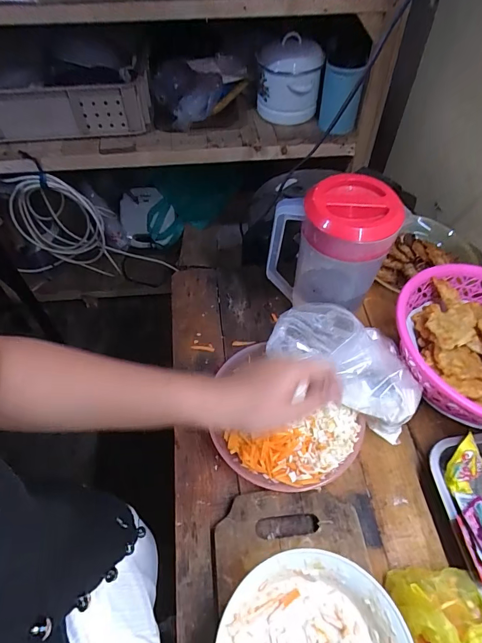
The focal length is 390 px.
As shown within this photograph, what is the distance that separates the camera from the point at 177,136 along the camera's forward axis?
3.582 ft

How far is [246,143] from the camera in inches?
42.84

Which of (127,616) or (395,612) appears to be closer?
(127,616)

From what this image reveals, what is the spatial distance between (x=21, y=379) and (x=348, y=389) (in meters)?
0.394

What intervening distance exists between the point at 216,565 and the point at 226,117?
3.576 feet

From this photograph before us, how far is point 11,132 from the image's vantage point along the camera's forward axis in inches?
37.48

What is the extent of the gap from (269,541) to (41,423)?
12.10 inches

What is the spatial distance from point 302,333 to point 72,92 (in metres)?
0.810

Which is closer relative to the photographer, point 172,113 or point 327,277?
point 327,277

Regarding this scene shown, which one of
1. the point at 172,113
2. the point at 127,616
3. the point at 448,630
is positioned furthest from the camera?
the point at 172,113

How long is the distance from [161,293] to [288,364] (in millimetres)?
1174

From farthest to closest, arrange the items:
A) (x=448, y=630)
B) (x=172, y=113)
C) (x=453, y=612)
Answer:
(x=172, y=113), (x=453, y=612), (x=448, y=630)

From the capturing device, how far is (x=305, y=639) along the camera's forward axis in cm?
39.8

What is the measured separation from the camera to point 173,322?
0.657 m

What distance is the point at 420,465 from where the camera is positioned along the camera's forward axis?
1.785 feet

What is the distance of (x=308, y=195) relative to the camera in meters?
0.509

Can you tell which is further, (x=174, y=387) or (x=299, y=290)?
(x=299, y=290)

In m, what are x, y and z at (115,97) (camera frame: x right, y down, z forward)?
(-0.293, -0.524, 0.908)

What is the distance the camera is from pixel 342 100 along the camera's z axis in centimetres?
109.3

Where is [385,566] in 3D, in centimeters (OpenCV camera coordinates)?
(17.5, 29.6, 47.2)

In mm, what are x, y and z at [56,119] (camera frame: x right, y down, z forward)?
(-451, -493, 949)

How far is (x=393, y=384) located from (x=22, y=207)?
3.690 ft

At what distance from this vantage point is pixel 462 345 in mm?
538
